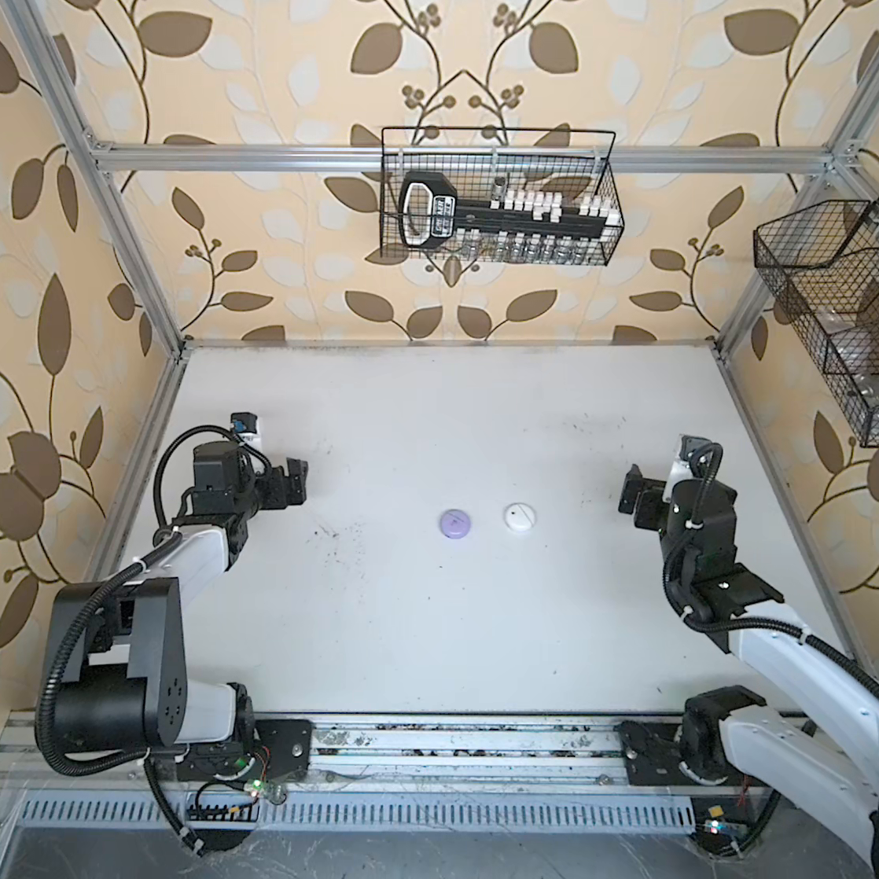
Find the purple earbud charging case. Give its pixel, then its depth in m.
(454, 524), 0.943 m
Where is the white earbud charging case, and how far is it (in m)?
(520, 516), 0.955 m
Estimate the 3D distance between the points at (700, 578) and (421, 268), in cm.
72.4
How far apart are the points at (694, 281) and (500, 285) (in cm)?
38.5
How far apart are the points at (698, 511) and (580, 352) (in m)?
0.646
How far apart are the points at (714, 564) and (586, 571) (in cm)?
29.6
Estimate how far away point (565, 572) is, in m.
0.923
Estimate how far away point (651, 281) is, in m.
1.136
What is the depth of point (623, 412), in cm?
111.3
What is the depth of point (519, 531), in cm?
95.1
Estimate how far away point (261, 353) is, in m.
1.224
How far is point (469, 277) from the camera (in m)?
1.132
